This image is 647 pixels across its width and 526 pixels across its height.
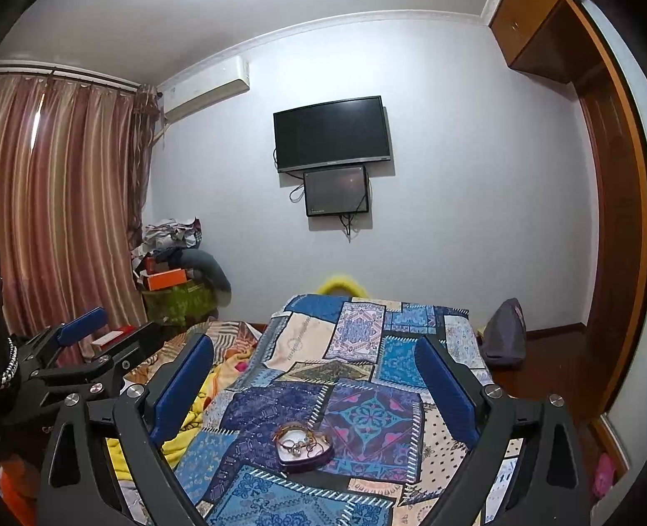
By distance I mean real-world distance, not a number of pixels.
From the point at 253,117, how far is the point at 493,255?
1.934 metres

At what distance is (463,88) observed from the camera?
48.69 inches

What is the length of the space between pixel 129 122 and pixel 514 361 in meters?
3.450

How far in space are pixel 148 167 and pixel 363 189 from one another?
1969 millimetres

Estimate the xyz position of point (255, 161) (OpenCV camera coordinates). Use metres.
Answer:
(-0.478, -0.732, 1.699)

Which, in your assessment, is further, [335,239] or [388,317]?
[335,239]

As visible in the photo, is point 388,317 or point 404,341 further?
point 388,317

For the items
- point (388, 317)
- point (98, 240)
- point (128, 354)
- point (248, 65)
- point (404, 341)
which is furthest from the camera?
point (248, 65)

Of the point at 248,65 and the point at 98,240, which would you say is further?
the point at 248,65

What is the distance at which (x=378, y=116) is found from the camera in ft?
4.534

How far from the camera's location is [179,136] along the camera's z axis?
1820mm

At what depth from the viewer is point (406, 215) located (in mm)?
1530

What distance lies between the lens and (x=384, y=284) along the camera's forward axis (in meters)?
1.656

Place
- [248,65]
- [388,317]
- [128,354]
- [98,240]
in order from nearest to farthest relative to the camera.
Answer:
[128,354] → [388,317] → [98,240] → [248,65]

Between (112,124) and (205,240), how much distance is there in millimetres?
1415

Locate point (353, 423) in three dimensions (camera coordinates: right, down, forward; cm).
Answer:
(6.0, 30.0, 41.1)

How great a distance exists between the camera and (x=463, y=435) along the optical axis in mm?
71

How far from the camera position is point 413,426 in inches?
15.25

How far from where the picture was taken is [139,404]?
0.063m

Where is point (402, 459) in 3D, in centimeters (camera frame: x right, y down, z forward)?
(14.2, 33.7, 33.3)

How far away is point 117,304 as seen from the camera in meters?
1.444

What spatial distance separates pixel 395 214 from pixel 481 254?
0.634 m

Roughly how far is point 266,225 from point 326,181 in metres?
0.536
